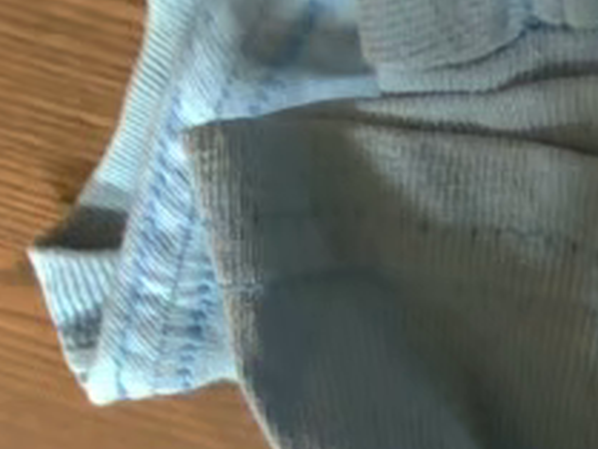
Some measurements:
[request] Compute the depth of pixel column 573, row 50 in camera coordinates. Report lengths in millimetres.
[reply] About 101 mm.
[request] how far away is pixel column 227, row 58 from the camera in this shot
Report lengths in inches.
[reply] About 4.5 in.
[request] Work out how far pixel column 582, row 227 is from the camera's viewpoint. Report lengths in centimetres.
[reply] About 11.1 cm.
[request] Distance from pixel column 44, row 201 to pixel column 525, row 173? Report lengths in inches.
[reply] About 3.3 in.
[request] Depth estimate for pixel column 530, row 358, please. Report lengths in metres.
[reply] About 0.125 m.
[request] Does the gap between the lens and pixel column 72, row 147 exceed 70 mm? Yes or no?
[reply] Yes.
